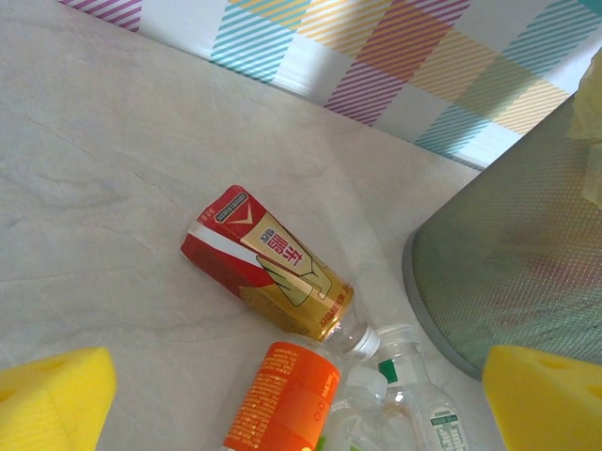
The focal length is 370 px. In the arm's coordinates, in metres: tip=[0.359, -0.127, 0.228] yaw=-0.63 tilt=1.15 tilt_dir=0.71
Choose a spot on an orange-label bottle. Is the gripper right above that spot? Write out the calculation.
Orange-label bottle: pixel (280, 417)
Going straight down, the gripper lands at: (152, 449)
Offset right in the picture ~ 0.065 m
Offset up in the picture ~ 0.015 m
Picture right, in the arm's axes = (cos(yaw), sin(yaw)) = (cos(-0.63), sin(-0.63)) = (0.808, -0.589)
Picture up, in the arm's axes = (-sin(yaw), cos(yaw)) = (0.589, 0.808)
Move = offset right * picture right + offset up * picture up = 0.065 * (0.808, -0.589) + 0.015 * (0.589, 0.808) = (0.061, -0.026) m
Target = tip + move = (0.359, -0.127) + (0.061, -0.026) = (0.420, -0.153) m
Distance to move = sqrt(0.061**2 + (-0.026)**2) = 0.066 m
Lined up (within 0.02 m)? 0.066 >= 0.02, so no
